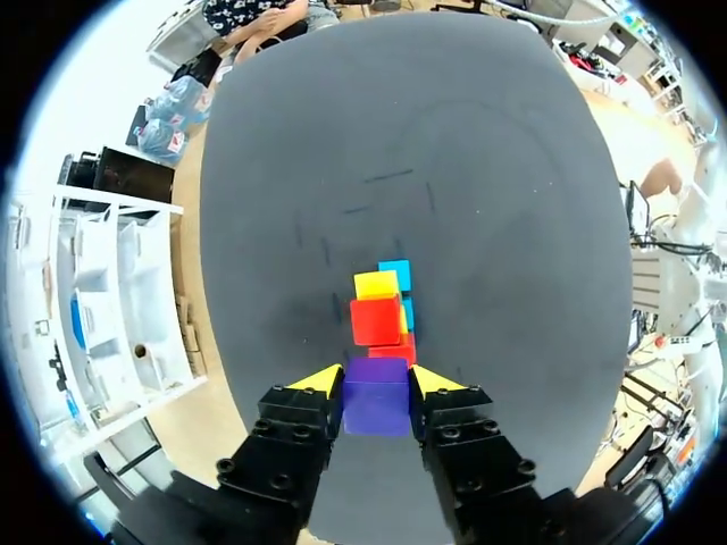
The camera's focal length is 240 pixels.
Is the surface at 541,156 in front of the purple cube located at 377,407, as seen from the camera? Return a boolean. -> false
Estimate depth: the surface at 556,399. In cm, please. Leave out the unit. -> 24.1
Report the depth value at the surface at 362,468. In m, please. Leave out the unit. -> 0.286
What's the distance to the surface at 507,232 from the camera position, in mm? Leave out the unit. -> 245
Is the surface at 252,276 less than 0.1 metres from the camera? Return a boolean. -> false
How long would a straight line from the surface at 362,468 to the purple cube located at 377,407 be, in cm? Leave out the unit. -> 31.0
